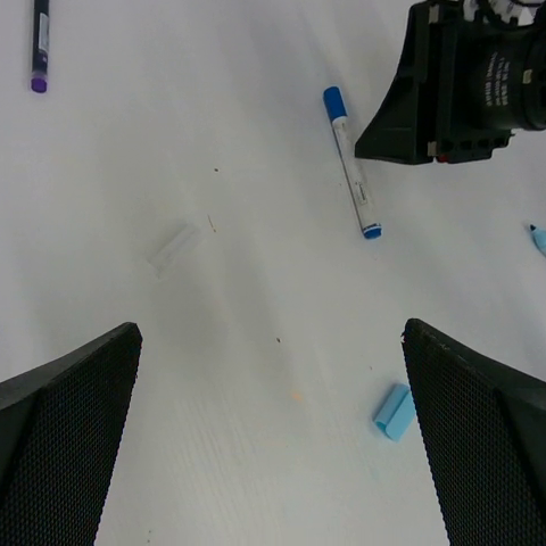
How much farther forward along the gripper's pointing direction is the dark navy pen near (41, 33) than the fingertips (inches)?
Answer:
9.5 in.
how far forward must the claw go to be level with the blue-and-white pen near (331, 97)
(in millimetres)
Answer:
301 mm.
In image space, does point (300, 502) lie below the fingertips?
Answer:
Yes.
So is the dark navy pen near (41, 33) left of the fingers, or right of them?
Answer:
Left.
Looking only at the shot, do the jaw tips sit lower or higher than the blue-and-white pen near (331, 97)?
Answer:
Lower.
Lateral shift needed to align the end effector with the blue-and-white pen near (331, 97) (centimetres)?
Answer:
Right 5.5 cm.
